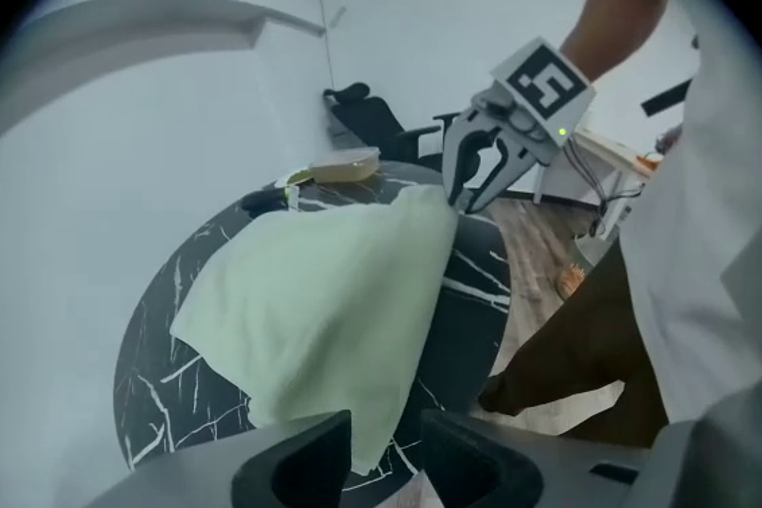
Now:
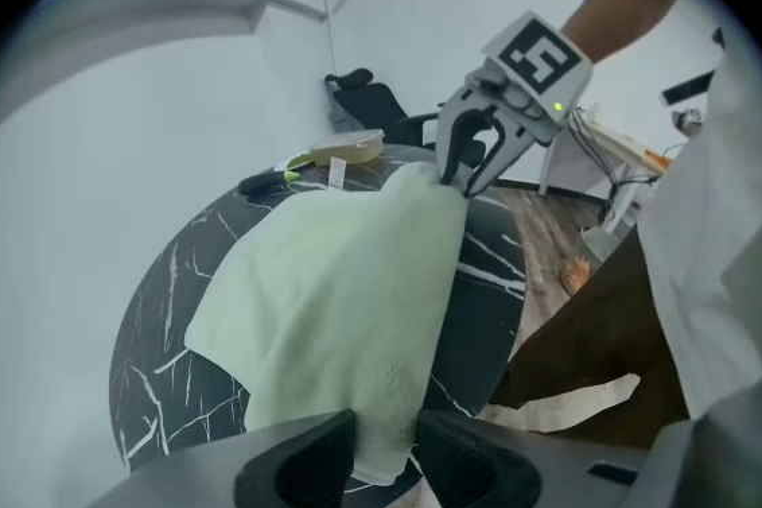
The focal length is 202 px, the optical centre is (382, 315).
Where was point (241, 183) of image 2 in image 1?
[243, 199]
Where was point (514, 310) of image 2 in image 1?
[499, 323]
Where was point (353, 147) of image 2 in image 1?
[350, 166]
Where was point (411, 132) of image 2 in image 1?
[407, 147]
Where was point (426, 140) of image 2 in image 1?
[420, 155]
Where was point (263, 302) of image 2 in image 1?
[267, 317]
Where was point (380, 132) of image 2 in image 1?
[376, 150]
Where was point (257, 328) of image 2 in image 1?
[262, 341]
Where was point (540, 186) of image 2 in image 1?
[535, 195]
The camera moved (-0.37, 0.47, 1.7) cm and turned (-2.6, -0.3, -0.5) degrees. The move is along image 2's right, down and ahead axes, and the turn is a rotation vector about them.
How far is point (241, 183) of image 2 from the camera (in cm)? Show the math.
In image 1: (243, 199)
Lens distortion: too large to triangulate
Estimated depth: about 36.9 cm
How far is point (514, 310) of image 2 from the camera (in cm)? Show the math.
In image 1: (499, 323)
Lens distortion: too large to triangulate
Estimated depth: about 15.1 cm
